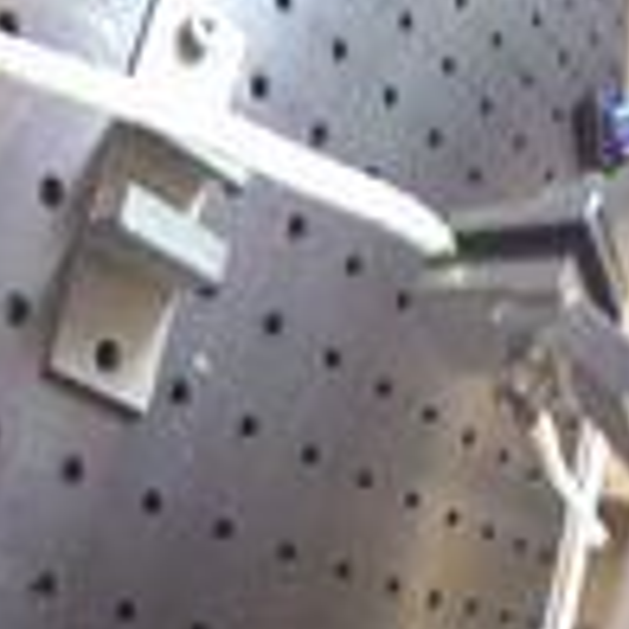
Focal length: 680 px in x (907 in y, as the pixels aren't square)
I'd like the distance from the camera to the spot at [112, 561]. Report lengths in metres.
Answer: About 0.174 metres
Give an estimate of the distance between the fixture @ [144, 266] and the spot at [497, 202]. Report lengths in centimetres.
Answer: About 15.7 centimetres
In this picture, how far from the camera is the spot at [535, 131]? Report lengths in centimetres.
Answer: About 28.4 centimetres
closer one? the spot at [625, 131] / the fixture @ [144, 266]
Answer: The fixture @ [144, 266]
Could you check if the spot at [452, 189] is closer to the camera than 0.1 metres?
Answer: No
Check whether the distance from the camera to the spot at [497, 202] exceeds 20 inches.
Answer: No
